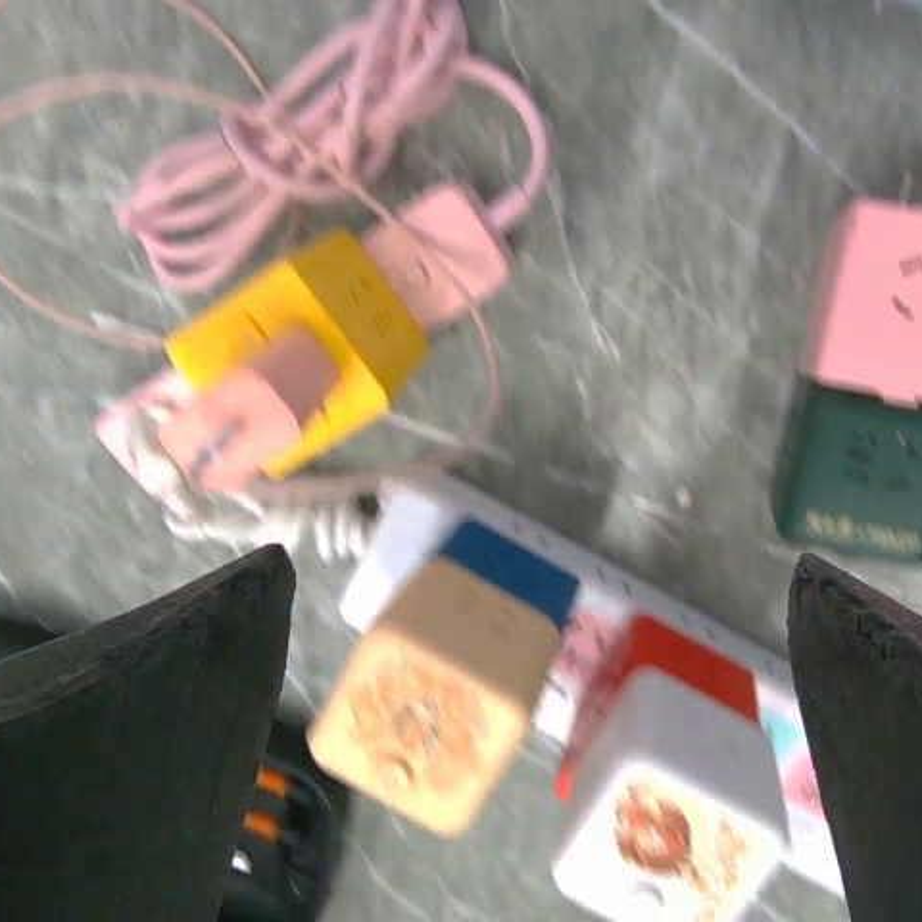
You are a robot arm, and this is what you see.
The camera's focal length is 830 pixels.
If this photo were flipped left-to-right, would the plug at (421, 725) appear to the right or left of the socket block at (867, 465)?
right
If a detector's box slid from the socket block at (867, 465) onto the plug at (421, 725) by mistake, did it slide right or left?
left
